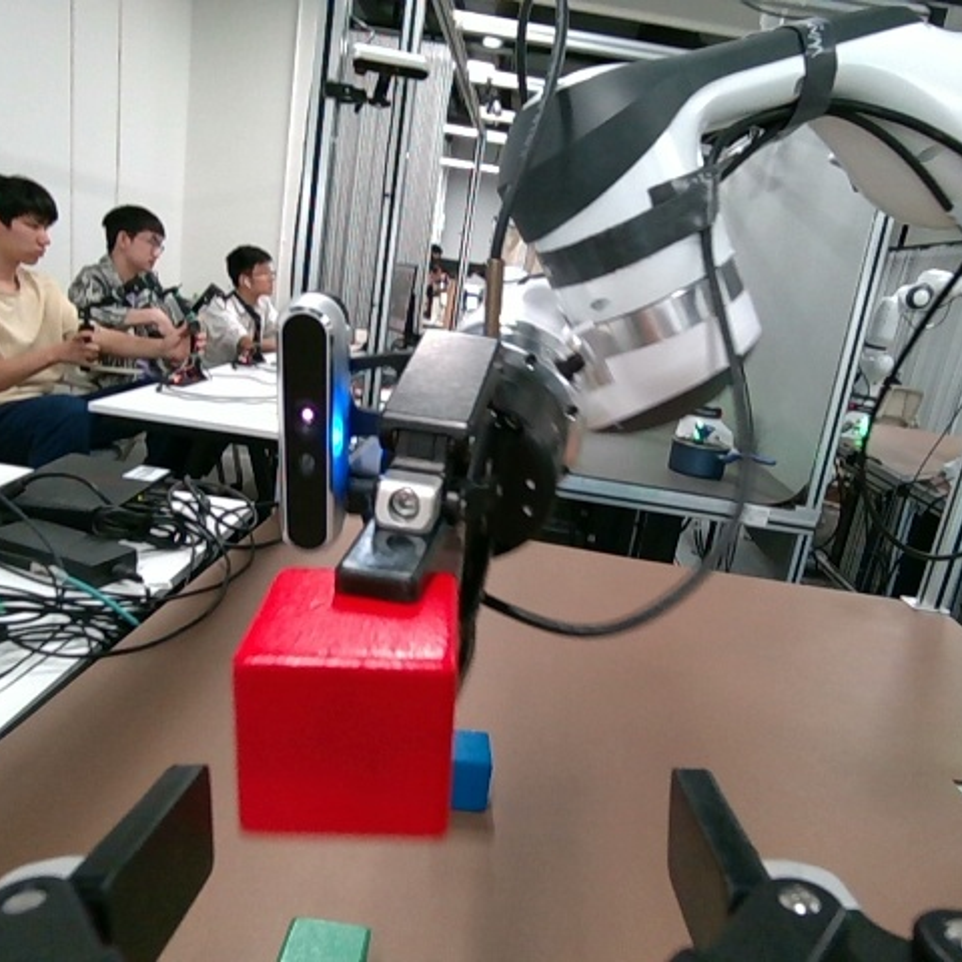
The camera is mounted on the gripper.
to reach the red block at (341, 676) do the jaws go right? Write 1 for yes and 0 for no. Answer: 0
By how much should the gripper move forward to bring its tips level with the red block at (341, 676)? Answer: Around 8.7cm.
